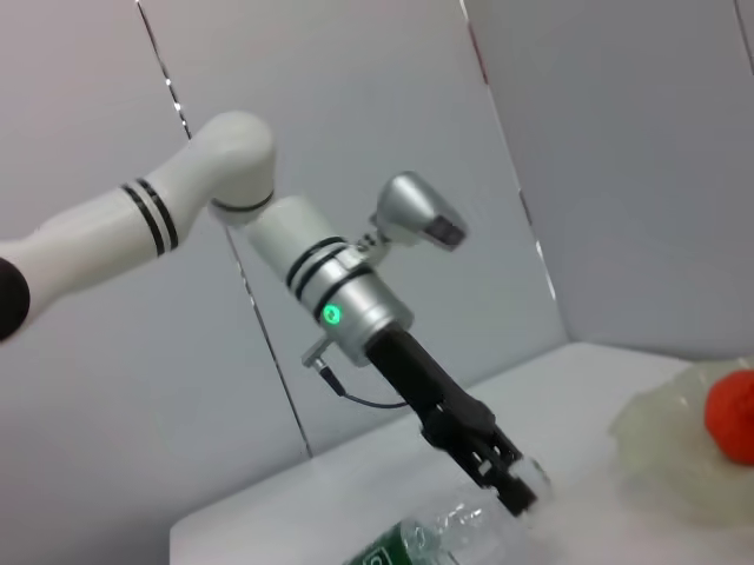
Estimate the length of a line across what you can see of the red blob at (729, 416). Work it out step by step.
Physical size ~ 6.3 cm
Endpoints: (729, 376), (729, 457)
Apparent size = 457 - 376 = 81 px
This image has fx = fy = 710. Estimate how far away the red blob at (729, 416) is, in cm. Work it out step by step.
Distance = focal length * physical size / apparent size = 710 * 6.3 / 81 = 55.2 cm
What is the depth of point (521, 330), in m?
1.016
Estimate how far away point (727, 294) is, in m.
0.744
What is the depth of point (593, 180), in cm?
85.8
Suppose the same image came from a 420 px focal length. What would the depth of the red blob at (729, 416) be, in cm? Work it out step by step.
Distance = focal length * physical size / apparent size = 420 * 6.3 / 81 = 32.7 cm
